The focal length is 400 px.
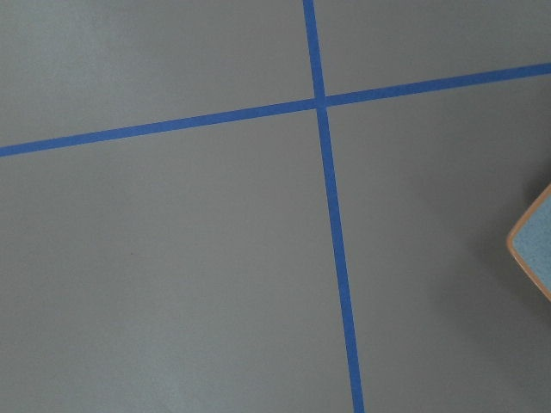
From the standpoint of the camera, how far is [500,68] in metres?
0.364

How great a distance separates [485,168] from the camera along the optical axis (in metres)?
0.367

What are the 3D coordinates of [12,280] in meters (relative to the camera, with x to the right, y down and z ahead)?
(-0.282, 0.078, 0.427)

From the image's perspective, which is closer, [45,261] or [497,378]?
[497,378]

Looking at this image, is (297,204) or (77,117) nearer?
(297,204)

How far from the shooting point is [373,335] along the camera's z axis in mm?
383

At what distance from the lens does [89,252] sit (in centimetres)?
41.5

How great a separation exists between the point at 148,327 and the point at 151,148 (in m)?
0.183

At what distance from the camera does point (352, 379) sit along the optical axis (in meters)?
0.386

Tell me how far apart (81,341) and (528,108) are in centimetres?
49.4

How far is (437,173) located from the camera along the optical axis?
37.2 cm

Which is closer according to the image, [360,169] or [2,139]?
[360,169]

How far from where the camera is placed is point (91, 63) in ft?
1.348

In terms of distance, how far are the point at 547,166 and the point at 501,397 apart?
216 mm

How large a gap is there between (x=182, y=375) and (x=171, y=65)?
0.314 m

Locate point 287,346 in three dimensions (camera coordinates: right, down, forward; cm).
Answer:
(1.2, 13.6, 39.3)

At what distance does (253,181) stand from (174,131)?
9.5 cm

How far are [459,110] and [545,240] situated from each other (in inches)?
5.37

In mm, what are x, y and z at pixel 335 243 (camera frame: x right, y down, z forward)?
(58, 35, 385)

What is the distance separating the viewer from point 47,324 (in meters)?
0.423

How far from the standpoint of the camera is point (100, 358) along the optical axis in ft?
1.366
